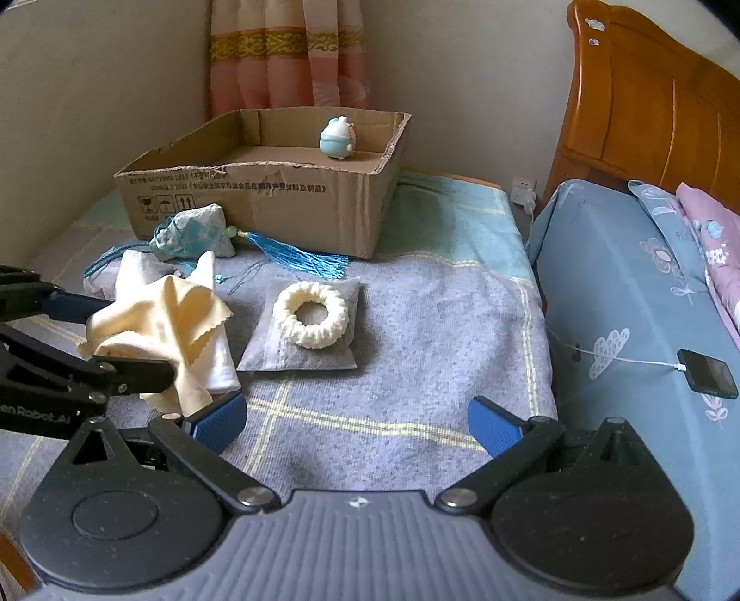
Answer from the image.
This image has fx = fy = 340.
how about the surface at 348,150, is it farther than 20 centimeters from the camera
yes
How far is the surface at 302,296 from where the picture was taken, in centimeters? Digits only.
20.6
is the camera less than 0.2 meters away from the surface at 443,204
no
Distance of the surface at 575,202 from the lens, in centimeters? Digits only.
72.0
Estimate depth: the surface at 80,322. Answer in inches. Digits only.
6.7
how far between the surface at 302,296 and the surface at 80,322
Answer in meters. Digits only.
0.151
